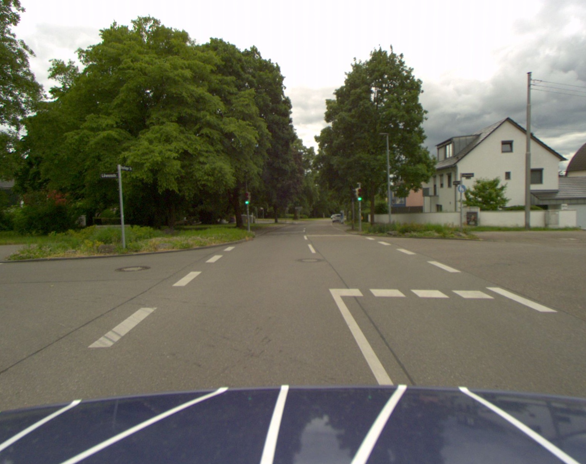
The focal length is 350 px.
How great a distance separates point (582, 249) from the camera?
13.4 m

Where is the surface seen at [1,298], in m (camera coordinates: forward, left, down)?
(6.69, 5.66, 1.28)

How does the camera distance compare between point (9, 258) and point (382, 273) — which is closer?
point (382, 273)

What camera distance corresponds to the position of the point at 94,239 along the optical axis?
1317cm

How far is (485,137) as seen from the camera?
29.3 m

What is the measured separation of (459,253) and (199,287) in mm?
9205

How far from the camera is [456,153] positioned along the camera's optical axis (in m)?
32.4

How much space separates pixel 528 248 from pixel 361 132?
14.0 meters

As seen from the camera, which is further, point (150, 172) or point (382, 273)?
point (150, 172)

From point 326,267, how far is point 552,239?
13.3 m

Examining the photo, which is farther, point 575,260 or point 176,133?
point 176,133

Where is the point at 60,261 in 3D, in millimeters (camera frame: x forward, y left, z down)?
(10687, 7204, 892)

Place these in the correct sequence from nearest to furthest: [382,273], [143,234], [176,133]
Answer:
[382,273] < [143,234] < [176,133]

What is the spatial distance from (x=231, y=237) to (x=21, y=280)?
8.60m

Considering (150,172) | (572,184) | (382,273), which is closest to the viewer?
(382,273)

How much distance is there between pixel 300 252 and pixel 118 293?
24.2 ft

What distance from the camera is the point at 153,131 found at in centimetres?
2055

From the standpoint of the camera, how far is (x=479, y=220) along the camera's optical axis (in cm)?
2252

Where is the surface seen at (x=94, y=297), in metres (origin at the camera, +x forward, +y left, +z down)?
(6.68, 3.82, 1.24)

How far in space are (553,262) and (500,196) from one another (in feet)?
51.9

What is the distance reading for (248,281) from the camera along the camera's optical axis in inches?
313

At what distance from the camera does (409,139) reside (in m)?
23.9

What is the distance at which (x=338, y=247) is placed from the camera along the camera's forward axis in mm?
15020
